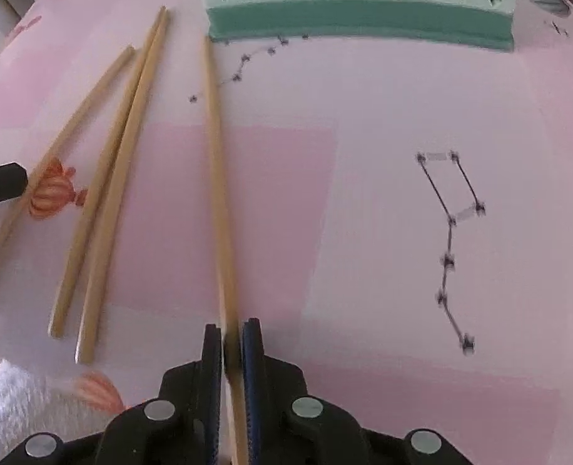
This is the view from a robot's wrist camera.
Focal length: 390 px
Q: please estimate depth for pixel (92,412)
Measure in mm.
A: 126
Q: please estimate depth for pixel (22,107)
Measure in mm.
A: 227
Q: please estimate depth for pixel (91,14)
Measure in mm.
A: 273
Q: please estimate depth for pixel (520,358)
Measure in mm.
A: 112
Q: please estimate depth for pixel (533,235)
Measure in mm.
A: 130
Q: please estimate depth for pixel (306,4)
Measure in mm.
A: 183
